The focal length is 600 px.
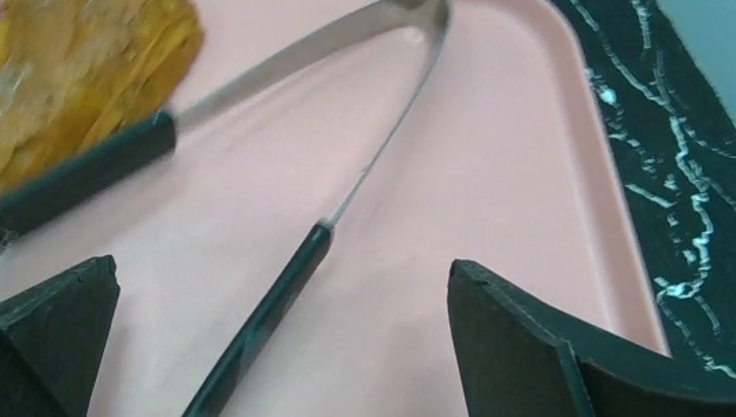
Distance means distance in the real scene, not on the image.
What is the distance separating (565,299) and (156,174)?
13.8 cm

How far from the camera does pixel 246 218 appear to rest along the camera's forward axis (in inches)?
7.26

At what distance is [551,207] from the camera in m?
0.22

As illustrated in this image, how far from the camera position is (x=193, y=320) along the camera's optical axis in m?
0.17

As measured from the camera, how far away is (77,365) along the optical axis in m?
0.12

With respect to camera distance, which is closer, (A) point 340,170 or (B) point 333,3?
(A) point 340,170

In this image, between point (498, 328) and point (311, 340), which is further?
point (311, 340)

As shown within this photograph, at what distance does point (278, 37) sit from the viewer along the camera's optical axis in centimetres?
21.6

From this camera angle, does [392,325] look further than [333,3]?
No

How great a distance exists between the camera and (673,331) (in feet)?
0.69

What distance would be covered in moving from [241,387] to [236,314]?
21 millimetres

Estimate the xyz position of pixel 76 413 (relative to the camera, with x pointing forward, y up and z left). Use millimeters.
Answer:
(115, -42, 59)

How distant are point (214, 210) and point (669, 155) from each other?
177 millimetres

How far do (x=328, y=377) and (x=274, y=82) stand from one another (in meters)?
0.10

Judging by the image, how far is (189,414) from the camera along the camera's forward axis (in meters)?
0.15

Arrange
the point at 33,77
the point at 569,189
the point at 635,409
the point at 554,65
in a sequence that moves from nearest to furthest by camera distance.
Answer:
1. the point at 635,409
2. the point at 33,77
3. the point at 569,189
4. the point at 554,65

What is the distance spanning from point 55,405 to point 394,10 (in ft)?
0.61

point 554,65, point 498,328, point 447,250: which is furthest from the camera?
point 554,65

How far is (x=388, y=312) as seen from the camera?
0.18 m

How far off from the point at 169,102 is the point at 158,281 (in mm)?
62

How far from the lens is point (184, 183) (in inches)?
7.22

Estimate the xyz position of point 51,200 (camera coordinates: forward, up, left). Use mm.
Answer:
(162, 2, 91)

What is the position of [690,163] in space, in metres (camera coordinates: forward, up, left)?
(0.244, 0.018, -0.125)
